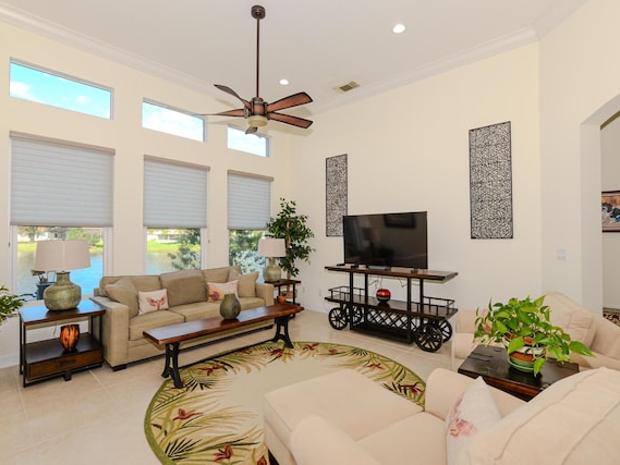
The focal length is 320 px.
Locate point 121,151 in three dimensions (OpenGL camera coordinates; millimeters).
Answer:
(-2555, 1092, -4399)

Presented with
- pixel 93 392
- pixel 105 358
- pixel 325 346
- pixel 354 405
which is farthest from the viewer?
pixel 325 346

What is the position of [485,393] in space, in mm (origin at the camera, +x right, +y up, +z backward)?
(754, -693, -1392)

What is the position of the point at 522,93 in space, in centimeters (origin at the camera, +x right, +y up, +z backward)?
(261, 171, -398)

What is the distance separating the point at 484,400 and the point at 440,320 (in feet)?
9.10

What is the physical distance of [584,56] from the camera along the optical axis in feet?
10.5

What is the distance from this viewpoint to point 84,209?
4.16 meters

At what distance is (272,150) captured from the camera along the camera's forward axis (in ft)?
21.1

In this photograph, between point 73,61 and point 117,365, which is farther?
point 73,61

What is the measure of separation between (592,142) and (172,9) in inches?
182

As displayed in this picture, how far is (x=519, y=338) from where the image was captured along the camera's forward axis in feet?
6.18

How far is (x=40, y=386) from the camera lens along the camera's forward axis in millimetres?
3127

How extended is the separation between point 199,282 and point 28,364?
207 centimetres

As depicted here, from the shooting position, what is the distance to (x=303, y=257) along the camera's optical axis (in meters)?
6.20

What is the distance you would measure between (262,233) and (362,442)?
5156mm

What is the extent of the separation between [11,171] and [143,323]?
2.27 m

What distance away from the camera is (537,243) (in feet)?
12.7

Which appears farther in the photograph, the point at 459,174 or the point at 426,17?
the point at 459,174

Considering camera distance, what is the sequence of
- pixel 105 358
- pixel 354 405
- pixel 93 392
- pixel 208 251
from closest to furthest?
pixel 354 405, pixel 93 392, pixel 105 358, pixel 208 251

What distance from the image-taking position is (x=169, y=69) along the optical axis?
4734 millimetres

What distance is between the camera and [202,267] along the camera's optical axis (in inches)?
213

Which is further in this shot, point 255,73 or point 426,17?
point 255,73

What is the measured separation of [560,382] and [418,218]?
3405 mm
